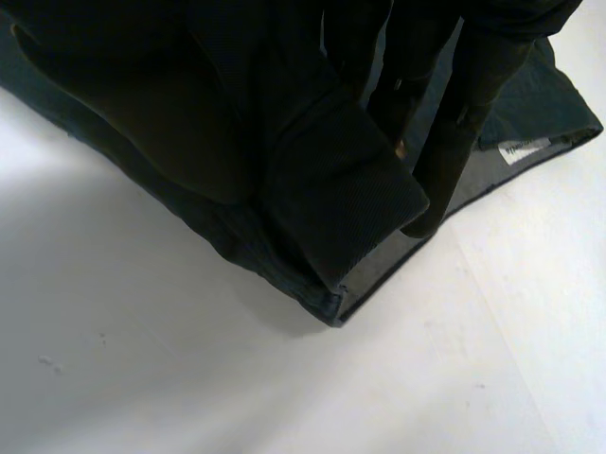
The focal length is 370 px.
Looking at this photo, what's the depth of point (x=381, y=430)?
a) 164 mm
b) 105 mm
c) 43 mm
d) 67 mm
a
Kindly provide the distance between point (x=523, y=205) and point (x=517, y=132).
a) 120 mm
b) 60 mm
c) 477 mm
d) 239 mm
b
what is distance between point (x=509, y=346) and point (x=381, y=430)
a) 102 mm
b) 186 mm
a
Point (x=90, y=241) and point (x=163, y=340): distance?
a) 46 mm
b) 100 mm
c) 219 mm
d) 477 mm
a
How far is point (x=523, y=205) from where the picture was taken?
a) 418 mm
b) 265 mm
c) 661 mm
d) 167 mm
b
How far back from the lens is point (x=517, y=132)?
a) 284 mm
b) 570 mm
a
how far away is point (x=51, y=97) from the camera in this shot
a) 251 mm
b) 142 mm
b
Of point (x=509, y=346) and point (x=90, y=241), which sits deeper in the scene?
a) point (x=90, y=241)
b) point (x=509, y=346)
b
